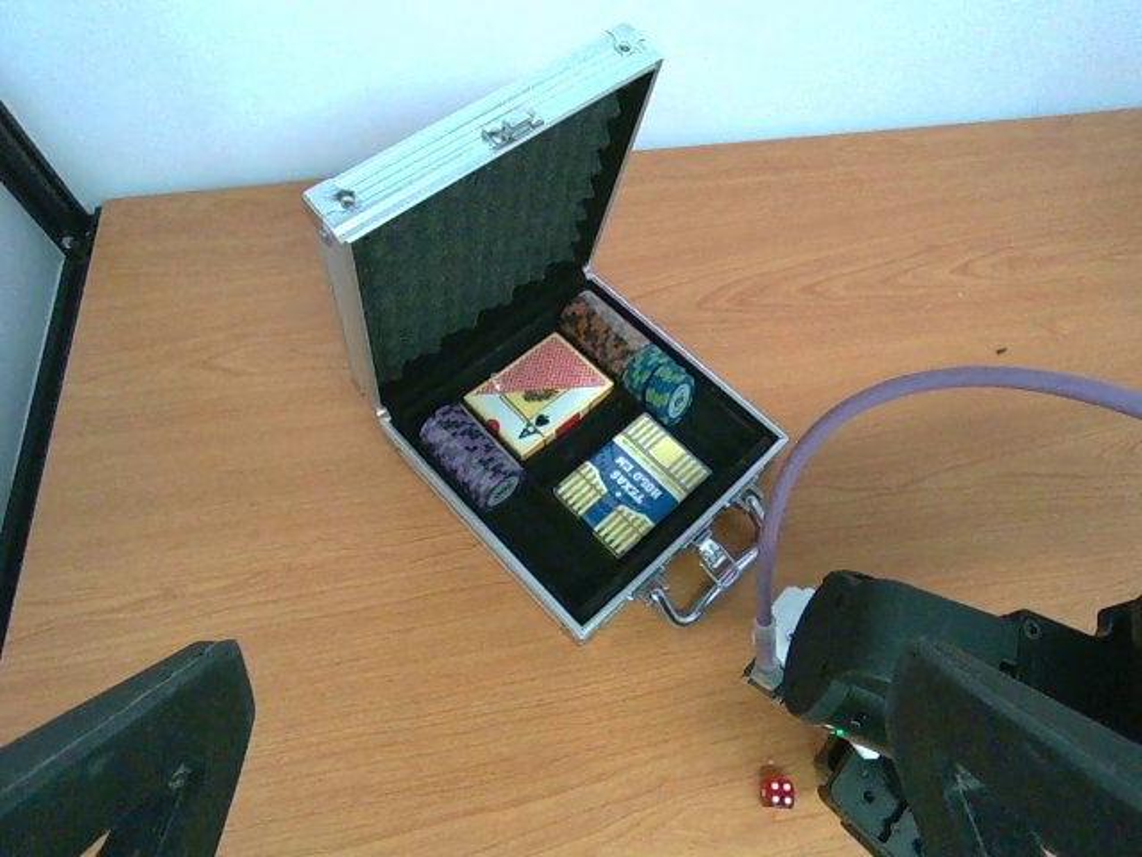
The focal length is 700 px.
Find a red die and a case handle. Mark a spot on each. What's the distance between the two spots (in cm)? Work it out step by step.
Red die: at (778, 795), depth ≈ 39.8 cm
Case handle: at (723, 570), depth ≈ 46.4 cm
Difference in the image plane ≈ 11.8 cm
Depth difference = 46.4 - 39.8 = 6.6 cm
Total distance = √(difference in the image plane² + depth difference²) = √(11.8² + 6.6²) = 13.5 cm
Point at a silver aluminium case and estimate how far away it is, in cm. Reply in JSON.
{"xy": [375, 191], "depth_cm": 31.3}
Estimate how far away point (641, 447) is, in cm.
49.3
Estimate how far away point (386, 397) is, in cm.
48.4
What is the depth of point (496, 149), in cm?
33.1
